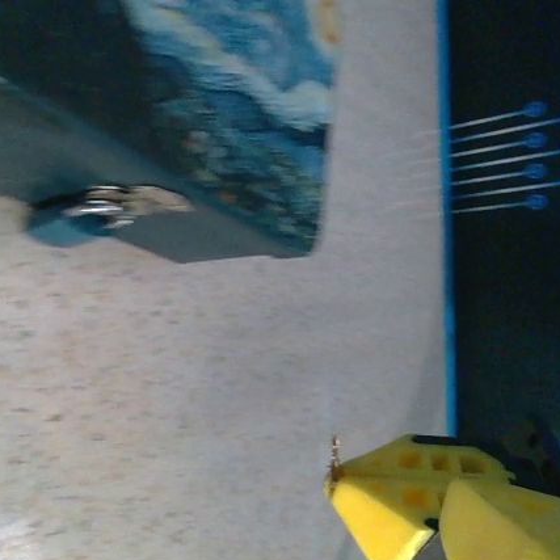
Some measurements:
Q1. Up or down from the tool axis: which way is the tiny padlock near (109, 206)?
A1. It's up in the gripper's frame.

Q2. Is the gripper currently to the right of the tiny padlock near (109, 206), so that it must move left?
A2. Yes

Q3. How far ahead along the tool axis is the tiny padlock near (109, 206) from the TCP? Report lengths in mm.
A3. Around 106 millimeters forward.

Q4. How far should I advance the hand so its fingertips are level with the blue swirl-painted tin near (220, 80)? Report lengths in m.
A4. Still 0.122 meters.

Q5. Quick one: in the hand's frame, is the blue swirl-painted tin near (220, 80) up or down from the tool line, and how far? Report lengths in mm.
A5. The gripper should go 65 millimeters up.

